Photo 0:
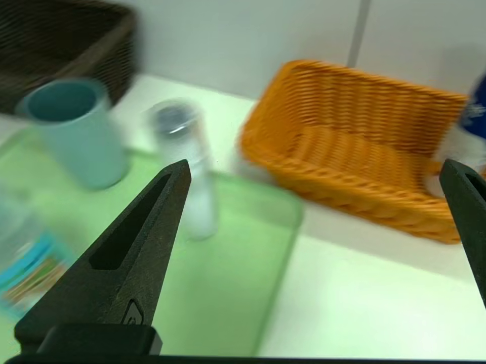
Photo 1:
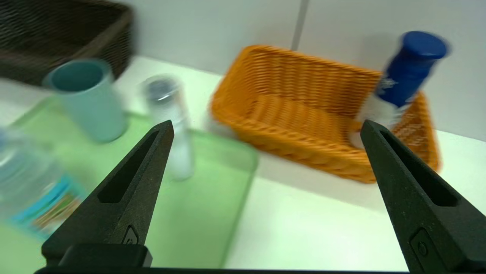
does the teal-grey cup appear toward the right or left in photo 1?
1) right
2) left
2
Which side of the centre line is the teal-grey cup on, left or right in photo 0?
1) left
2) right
1
